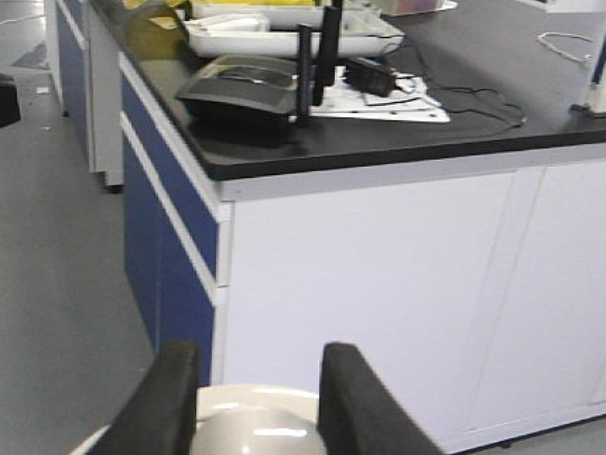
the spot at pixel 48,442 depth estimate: 1.47 metres
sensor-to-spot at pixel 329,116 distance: 1.13 metres
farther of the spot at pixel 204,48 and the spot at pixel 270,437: the spot at pixel 204,48
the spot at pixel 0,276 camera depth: 1.98 metres
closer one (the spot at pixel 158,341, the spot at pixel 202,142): the spot at pixel 202,142
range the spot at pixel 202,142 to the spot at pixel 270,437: 0.93 metres
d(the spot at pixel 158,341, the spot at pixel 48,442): 0.31 metres
